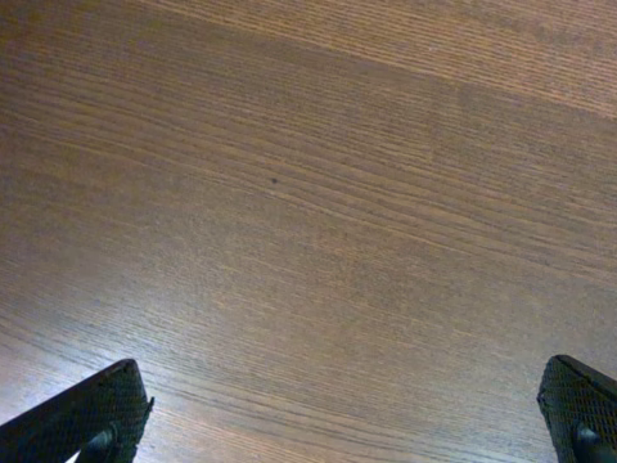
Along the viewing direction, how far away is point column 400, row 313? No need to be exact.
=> 28 centimetres
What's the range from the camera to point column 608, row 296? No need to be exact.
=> 25 centimetres
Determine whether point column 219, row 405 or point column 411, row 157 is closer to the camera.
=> Point column 411, row 157
